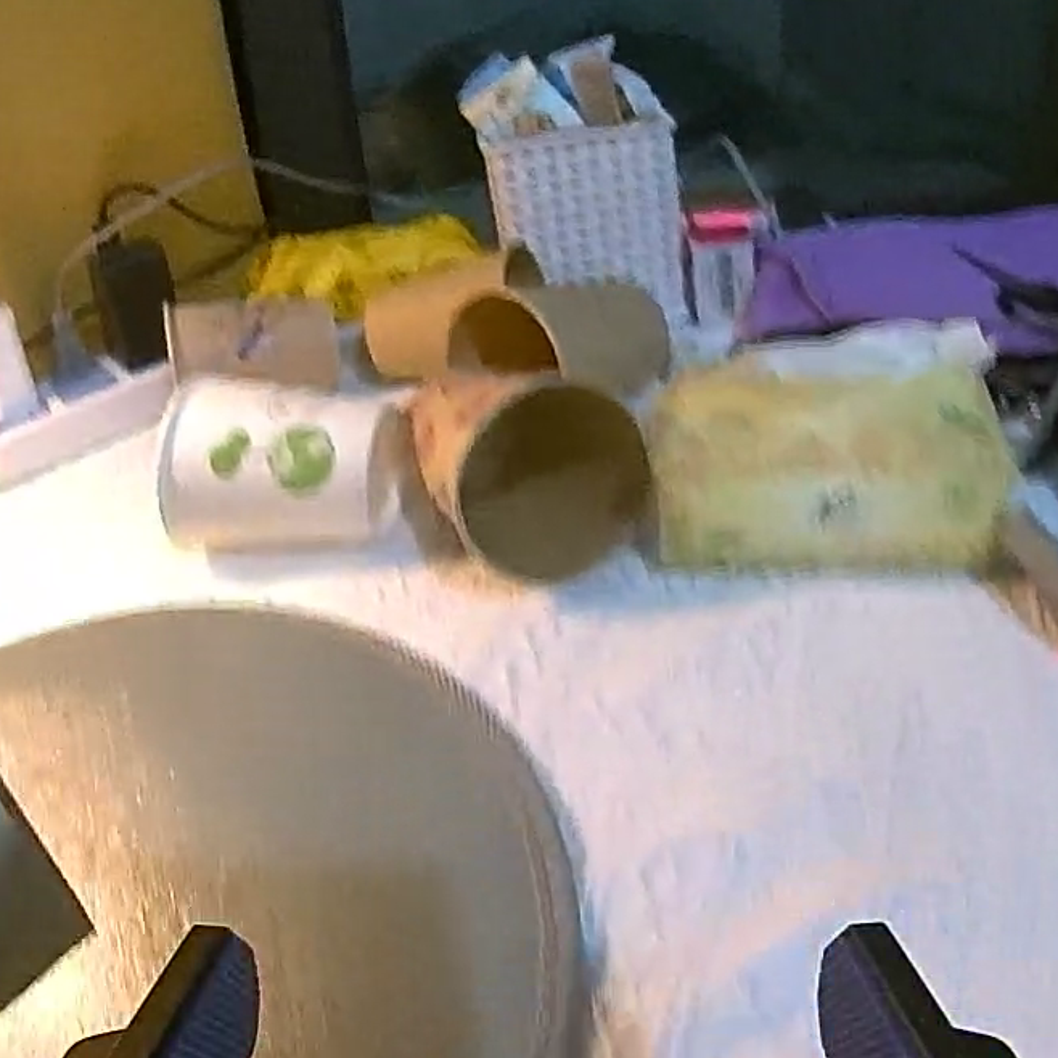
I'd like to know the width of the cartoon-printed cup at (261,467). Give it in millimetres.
59 millimetres

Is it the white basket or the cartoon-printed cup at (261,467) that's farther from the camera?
The white basket

